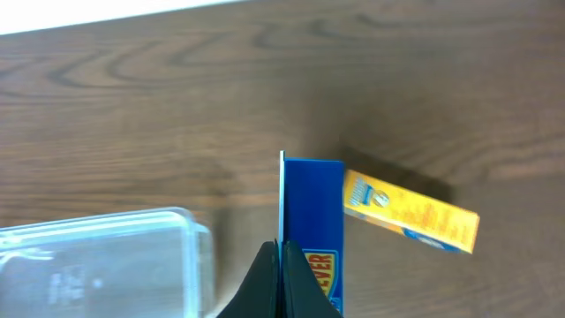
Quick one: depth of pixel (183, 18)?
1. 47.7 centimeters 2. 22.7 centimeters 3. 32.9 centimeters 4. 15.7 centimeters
1. 47.7 centimeters
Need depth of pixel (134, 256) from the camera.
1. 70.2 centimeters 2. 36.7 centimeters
2. 36.7 centimeters
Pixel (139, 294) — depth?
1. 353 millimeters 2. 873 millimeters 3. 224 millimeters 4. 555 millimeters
1. 353 millimeters
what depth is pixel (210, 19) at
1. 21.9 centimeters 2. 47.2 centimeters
2. 47.2 centimeters
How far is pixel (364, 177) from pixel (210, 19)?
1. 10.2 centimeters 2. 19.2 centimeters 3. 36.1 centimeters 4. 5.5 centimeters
3. 36.1 centimeters
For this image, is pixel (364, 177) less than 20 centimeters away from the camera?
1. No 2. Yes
1. No
